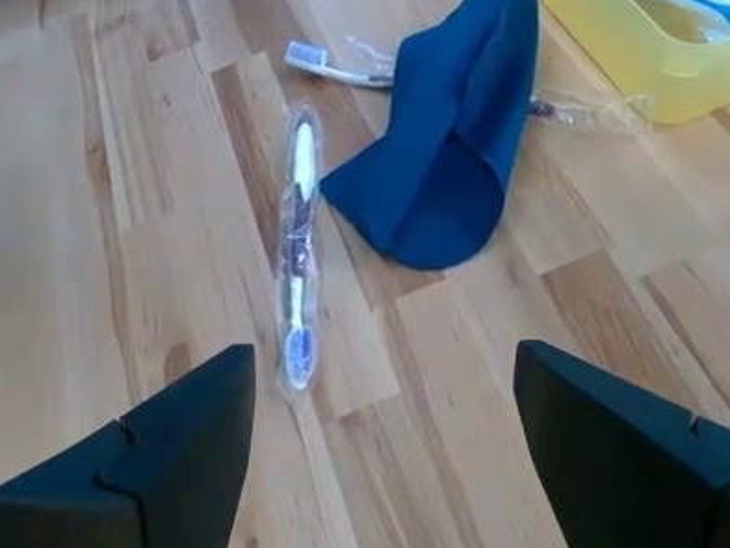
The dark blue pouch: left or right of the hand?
Right
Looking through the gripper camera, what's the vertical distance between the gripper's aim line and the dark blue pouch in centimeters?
Up by 1.4 cm
